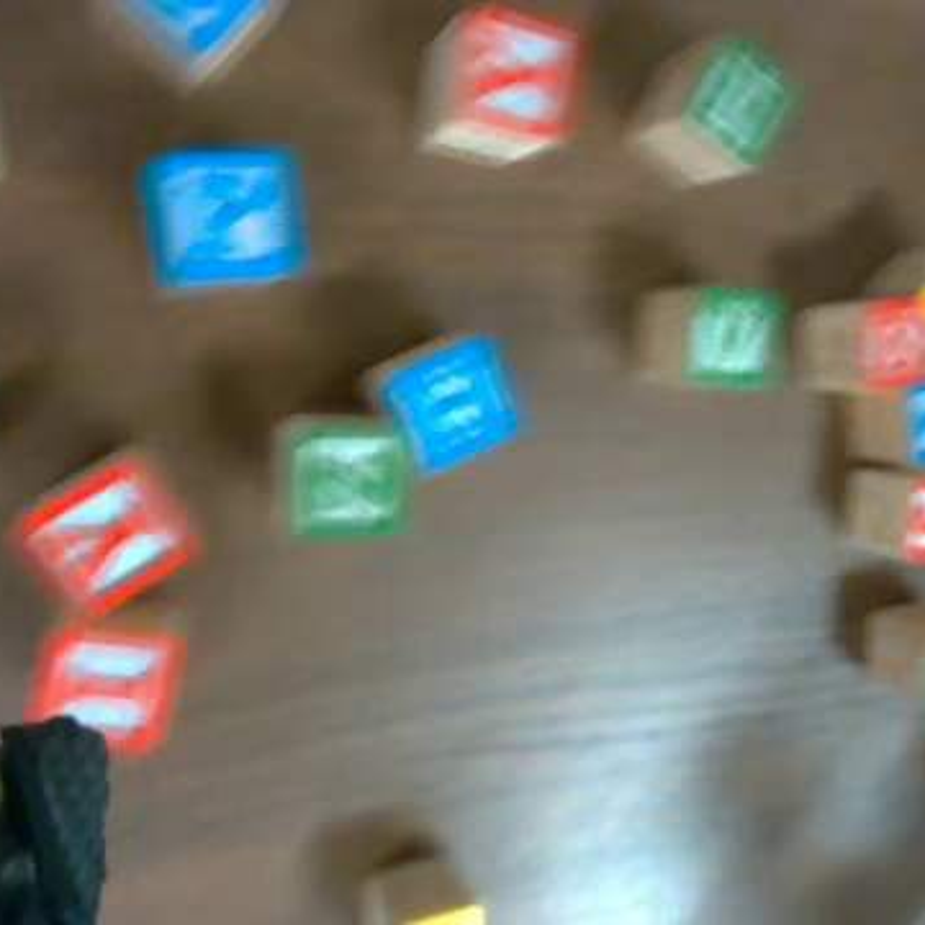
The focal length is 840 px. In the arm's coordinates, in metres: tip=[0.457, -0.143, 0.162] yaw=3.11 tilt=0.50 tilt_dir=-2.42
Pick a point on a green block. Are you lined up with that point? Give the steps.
Green block: pixel (748, 98)
Where the gripper would land: (321, 527)
Gap right in the picture ~ 0.129 m
Gap up in the picture ~ 0.126 m
Picture right, in the arm's axes = (cos(yaw), sin(yaw)) = (cos(3.11), sin(3.11)) = (-1.000, 0.032)
Picture up, in the arm's axes = (-sin(yaw), cos(yaw)) = (-0.032, -1.000)
Move = gap right * picture right + gap up * picture up = 0.129 * (-1.000, 0.032) + 0.126 * (-0.032, -1.000) = (-0.133, -0.122) m
Goal = tip + move = (0.457, -0.143) + (-0.133, -0.122) = (0.324, -0.265) m
Distance to move = sqrt((-0.133)**2 + (-0.122)**2) = 0.180 m
Lined up (within 0.02 m)? 0.180 >= 0.02, so no
